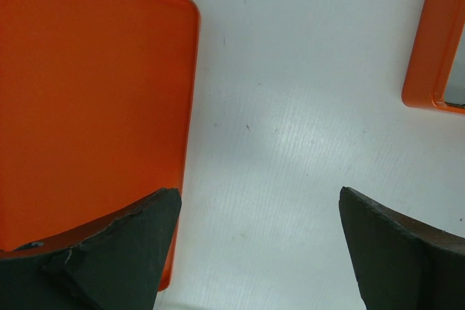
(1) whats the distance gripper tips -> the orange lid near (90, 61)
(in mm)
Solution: about 234 mm
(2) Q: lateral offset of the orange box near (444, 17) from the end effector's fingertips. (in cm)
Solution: right 17.5 cm
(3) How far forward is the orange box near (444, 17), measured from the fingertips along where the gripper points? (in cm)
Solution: about 19.0 cm
